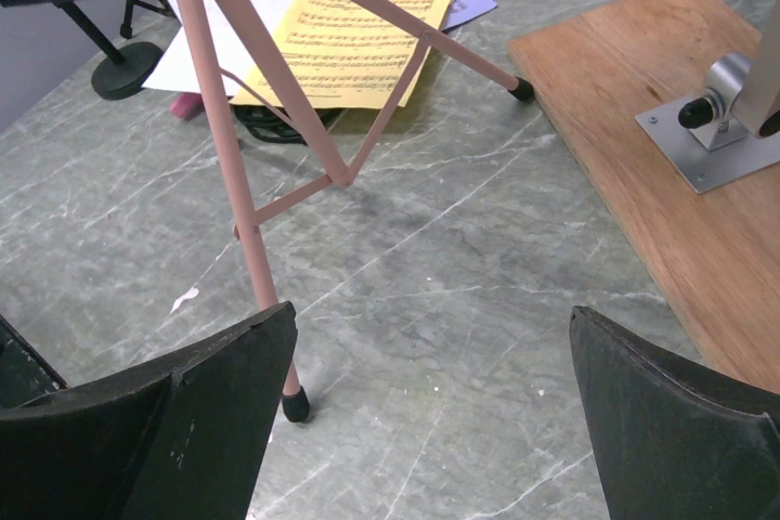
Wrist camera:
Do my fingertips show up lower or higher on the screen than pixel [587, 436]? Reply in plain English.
In the image, the fingertips appear higher than pixel [587, 436].
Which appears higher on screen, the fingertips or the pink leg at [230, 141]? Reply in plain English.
In the shot, the pink leg at [230, 141] appears higher than the fingertips.
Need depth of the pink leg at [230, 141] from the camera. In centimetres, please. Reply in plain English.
The camera is separated from the pink leg at [230, 141] by 28.3 cm.
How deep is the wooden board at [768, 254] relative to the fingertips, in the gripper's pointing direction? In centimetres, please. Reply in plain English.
Ignoring sideways offset, the wooden board is ahead of the fingertips along the approach axis by 14.5 cm.
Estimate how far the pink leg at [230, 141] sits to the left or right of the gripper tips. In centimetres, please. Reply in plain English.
The sideways correction needed to align the end effector with the pink leg at [230, 141] is 12.6 cm to the left.
